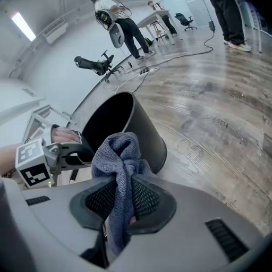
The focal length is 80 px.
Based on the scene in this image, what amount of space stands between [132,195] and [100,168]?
57 mm

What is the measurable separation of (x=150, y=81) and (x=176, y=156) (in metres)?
0.691

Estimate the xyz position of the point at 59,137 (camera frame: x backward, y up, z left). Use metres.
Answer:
(-0.142, -0.003, 0.181)

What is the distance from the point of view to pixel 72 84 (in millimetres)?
2167

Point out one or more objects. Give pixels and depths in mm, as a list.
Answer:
- cloth (121, 159): 103 mm

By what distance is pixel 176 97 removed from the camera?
433 mm

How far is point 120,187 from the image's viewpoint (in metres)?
0.090

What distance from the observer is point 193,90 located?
1.270 ft

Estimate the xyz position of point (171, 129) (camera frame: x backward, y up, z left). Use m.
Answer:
(-0.362, 0.030, -0.163)

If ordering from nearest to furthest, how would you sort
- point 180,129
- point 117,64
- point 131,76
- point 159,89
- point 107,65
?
point 180,129 < point 159,89 < point 131,76 < point 107,65 < point 117,64

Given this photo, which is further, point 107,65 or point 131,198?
point 107,65

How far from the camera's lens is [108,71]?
1.865 m

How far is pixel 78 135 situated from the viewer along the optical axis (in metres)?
0.190

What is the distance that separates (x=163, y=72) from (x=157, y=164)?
2.698ft

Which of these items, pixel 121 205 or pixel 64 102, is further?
pixel 64 102

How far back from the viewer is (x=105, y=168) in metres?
0.093

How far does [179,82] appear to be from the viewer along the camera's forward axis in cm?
47.2

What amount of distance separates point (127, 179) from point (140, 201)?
0.100 feet
